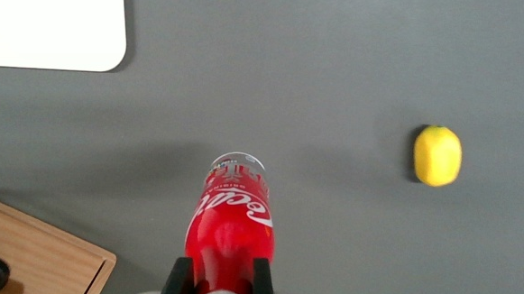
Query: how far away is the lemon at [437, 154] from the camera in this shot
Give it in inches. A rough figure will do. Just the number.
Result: 17
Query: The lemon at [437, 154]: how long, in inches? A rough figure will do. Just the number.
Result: 3
